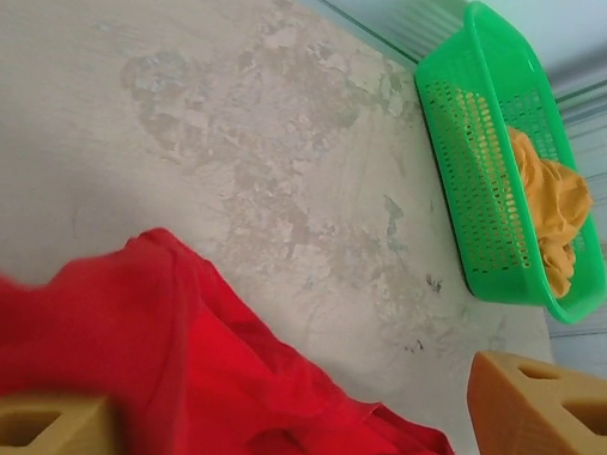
> Is the spot at x=310, y=147 less than 1000 mm from the camera? (yes/no)
Yes.
> Is the spot at x=392, y=214 in excess of 200 mm from the lens? (yes/no)
Yes.
> So how far is the spot at x=310, y=147 from the spot at x=177, y=237? Report lengths in mm. Roughly is fine.
About 161 mm.
> Please determine whether the spot at x=212, y=249 is closer to the camera than the spot at x=542, y=46. (yes/no)
Yes.
